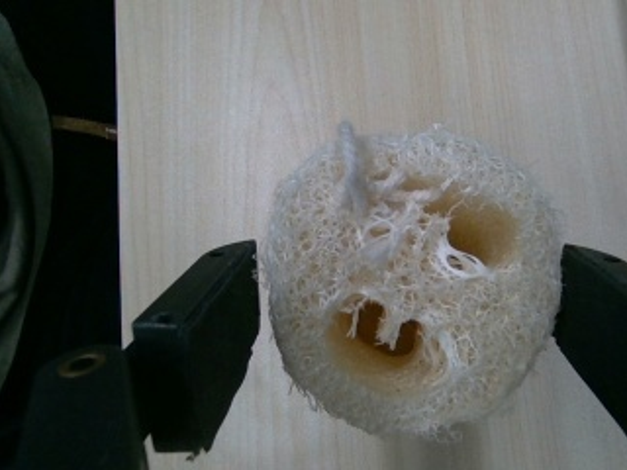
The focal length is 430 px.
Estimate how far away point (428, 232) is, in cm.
8.2
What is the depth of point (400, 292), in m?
0.082
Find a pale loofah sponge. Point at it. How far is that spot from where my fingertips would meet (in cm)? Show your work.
Where the fingertips would meet: at (397, 259), depth: about 11.2 cm
Pale loofah sponge: at (412, 251), depth: about 8.2 cm
Forward = object depth - fingertip depth = 8.2 - 11.2 = -3.0 cm
Right of the fingertips: about 0.1 cm
Down from the fingertips: about -0.3 cm
Straight-line distance = sqrt(forward^2 + right^2 + down^2) = sqrt((-3.0)^2 + 0.1^2 + (-0.3)^2) = 3.0 cm
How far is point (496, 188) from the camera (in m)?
0.080
